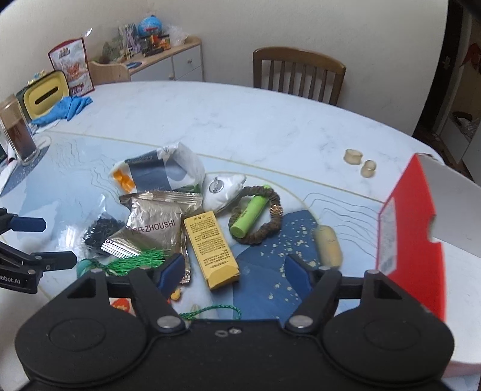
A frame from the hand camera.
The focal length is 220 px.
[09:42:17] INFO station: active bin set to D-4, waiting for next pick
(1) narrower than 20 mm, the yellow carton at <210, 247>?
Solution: no
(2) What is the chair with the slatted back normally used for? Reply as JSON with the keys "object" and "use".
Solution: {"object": "chair", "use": "sitting on"}
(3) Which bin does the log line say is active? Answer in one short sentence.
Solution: The active bin is D-4.
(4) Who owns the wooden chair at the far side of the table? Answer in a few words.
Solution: Can't tell from the photo
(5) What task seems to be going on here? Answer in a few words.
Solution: Sorting or picking up mixed items
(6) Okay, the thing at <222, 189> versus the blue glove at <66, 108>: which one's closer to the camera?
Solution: thing at <222, 189>
